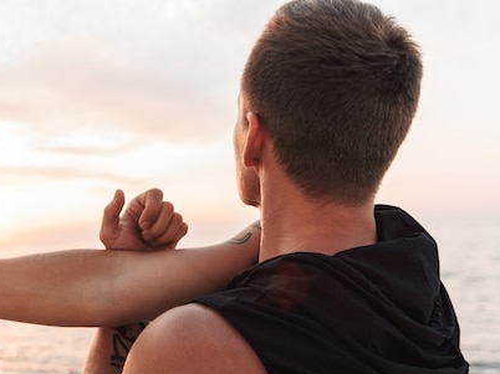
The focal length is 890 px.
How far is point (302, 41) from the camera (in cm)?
102.8
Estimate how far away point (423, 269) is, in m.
1.038
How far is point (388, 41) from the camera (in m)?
1.049
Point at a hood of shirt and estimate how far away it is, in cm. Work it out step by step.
Position in the image: (378, 302)
Endpoints: (276, 257), (465, 362)
Span in pixels = √((465 - 276)² + (362 - 257)²) = 216 px
Real span ≈ 24.0 cm
Depth = focal length · real span / span in pixels = 890 · 24.0 / 216 = 98.9 cm
